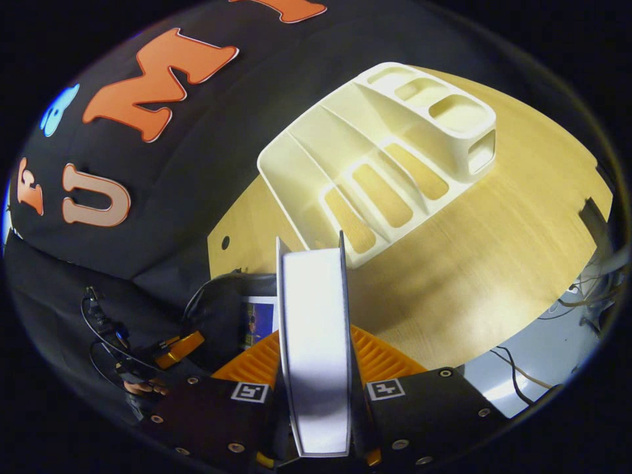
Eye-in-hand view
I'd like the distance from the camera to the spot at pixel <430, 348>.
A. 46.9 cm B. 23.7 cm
B
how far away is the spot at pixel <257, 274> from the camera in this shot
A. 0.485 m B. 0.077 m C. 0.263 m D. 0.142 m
A
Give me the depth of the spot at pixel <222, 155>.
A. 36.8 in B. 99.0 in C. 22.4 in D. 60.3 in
C
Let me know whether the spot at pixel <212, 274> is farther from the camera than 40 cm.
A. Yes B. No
A
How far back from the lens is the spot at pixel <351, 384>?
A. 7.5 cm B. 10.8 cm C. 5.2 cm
A
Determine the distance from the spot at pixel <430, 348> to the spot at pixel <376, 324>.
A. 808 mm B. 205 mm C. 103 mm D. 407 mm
C
